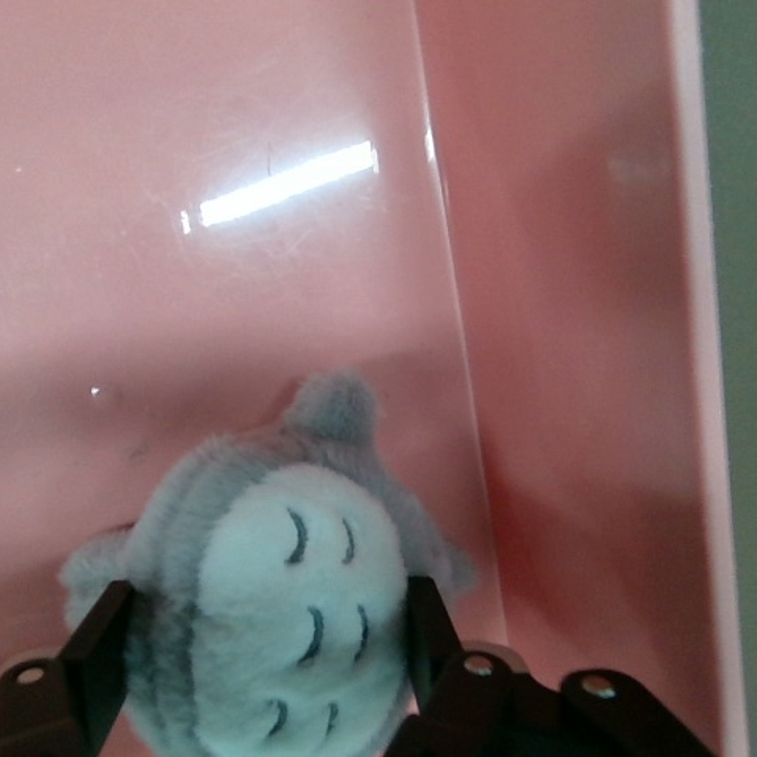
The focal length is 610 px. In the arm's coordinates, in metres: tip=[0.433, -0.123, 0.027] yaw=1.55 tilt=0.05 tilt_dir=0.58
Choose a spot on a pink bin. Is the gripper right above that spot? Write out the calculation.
Pink bin: pixel (100, 221)
Going straight down, the gripper lands at: (272, 603)
Error right in the image ≈ -0.047 m
Error up in the image ≈ 0.103 m
Image right, in the arm's axes = (cos(yaw), sin(yaw)) = (cos(1.55), sin(1.55)) = (0.021, 1.000)
Image up, in the arm's axes = (-sin(yaw), cos(yaw)) = (-1.000, 0.021)
Move = error right × image right + error up × image up = -0.047 × (0.021, 1.000) + 0.103 × (-1.000, 0.021) = (-0.104, -0.045) m
Target = tip + move = (0.433, -0.123) + (-0.104, -0.045) = (0.329, -0.168) m
Distance to move = √((-0.104)² + (-0.045)²) = 0.113 m
Lined up (within 0.02 m)? 0.113 ≥ 0.02, so no
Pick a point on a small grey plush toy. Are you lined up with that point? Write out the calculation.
Small grey plush toy: pixel (272, 552)
Going straight down, the gripper lands at: (272, 603)
Error right in the image ≈ 0.001 m
Error up in the image ≈ 0.028 m
Image right, in the arm's axes = (cos(yaw), sin(yaw)) = (cos(1.55), sin(1.55)) = (0.021, 1.000)
Image up, in the arm's axes = (-sin(yaw), cos(yaw)) = (-1.000, 0.021)
Move = error right × image right + error up × image up = 0.001 × (0.021, 1.000) + 0.028 × (-1.000, 0.021) = (-0.028, 0.002) m
Target = tip + move = (0.433, -0.123) + (-0.028, 0.002) = (0.405, -0.121) m
Distance to move = √((-0.028)² + 0.002²) = 0.028 m
Lined up (within 0.02 m)? 0.028 ≥ 0.02, so no
